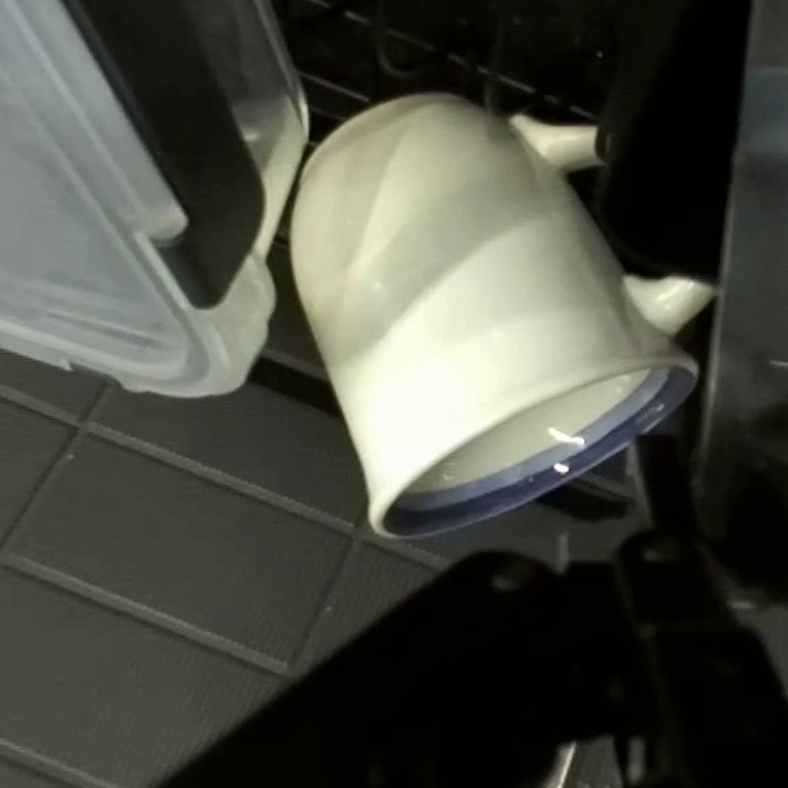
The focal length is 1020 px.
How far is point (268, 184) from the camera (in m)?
0.212
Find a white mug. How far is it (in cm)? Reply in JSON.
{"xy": [477, 282], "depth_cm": 23.4}
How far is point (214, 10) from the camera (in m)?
0.180
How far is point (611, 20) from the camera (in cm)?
26.2
